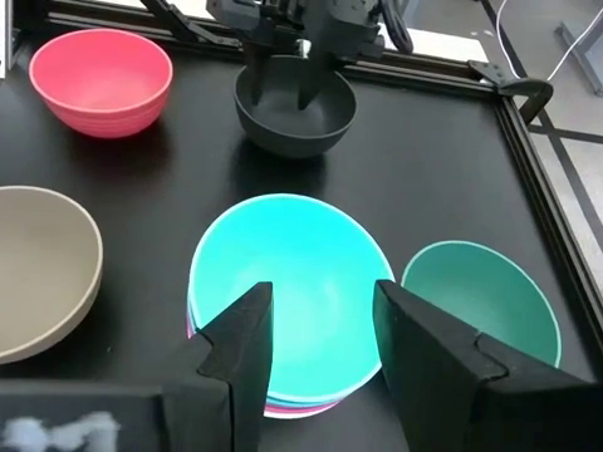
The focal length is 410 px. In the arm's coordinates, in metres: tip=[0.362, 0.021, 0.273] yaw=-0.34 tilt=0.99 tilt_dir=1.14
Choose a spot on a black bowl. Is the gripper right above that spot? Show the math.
Black bowl: pixel (314, 126)
Spot straight below the gripper: (250, 445)
Error right in the image ≈ 0.063 m
Error up in the image ≈ 0.367 m
Image right, in the arm's axes = (cos(yaw), sin(yaw)) = (cos(-0.34), sin(-0.34)) = (0.943, -0.333)
Image up, in the arm's axes = (-sin(yaw), cos(yaw)) = (0.333, 0.943)
Move = error right * image right + error up * image up = 0.063 * (0.943, -0.333) + 0.367 * (0.333, 0.943) = (0.182, 0.325) m
New position = tip + move = (0.362, 0.021) + (0.182, 0.325) = (0.544, 0.346) m
Length of the move = sqrt(0.182^2 + 0.325^2) = 0.372 m
Lined up (within 0.02 m)? 0.372 >= 0.02, so no
